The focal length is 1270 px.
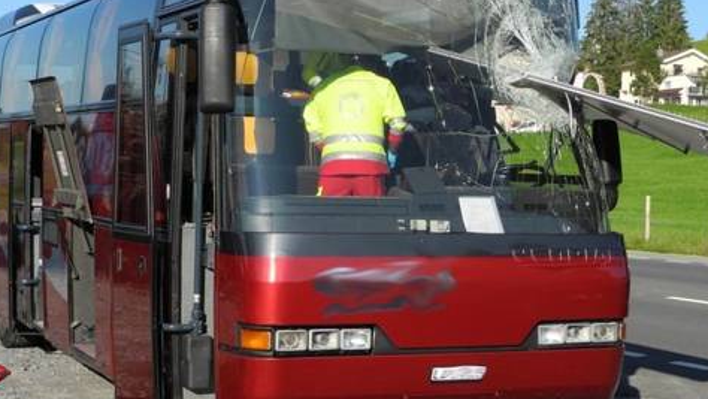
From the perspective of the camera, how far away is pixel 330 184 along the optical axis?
653 centimetres

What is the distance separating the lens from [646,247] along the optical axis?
91.8ft

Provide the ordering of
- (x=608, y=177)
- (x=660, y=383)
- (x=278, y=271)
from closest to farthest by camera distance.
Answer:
(x=278, y=271) < (x=608, y=177) < (x=660, y=383)

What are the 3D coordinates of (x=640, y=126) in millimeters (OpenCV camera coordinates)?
(1664, -426, 7343)

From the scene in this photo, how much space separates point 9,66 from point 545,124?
6737mm

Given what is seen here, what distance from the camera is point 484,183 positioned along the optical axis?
6796mm

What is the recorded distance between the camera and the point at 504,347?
6.63 meters

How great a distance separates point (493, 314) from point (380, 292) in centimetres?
67

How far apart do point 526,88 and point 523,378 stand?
161cm

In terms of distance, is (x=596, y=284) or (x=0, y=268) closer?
(x=596, y=284)

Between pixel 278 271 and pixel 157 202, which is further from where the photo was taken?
pixel 157 202

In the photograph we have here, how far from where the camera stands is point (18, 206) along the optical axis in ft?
36.9

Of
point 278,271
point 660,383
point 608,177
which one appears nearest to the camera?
point 278,271

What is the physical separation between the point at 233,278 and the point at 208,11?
4.36ft

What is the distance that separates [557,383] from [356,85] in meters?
1.93

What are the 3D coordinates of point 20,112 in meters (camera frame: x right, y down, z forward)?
(-2.96, -0.77, 11.25)

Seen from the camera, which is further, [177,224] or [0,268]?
[0,268]

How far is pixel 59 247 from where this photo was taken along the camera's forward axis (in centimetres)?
979

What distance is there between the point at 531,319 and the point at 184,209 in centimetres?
198

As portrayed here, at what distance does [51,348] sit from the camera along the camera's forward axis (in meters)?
11.7

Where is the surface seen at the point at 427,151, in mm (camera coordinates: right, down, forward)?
(398, -257, 6806)

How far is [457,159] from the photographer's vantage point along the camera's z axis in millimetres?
6816

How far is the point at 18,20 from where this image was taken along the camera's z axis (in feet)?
41.1
